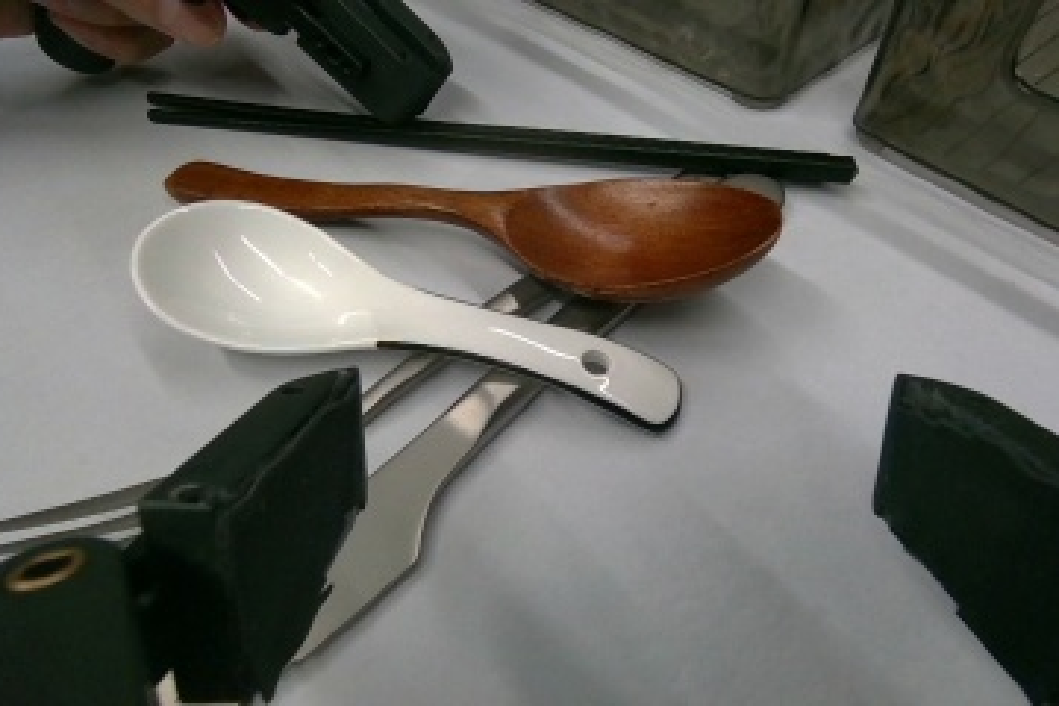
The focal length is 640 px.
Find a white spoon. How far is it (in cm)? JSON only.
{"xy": [251, 280], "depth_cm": 15.9}
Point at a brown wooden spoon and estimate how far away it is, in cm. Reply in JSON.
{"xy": [628, 239], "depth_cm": 14.9}
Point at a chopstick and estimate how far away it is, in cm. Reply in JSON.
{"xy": [813, 169], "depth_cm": 18.1}
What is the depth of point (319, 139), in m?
0.217
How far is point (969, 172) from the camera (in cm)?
17.4
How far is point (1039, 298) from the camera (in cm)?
15.7
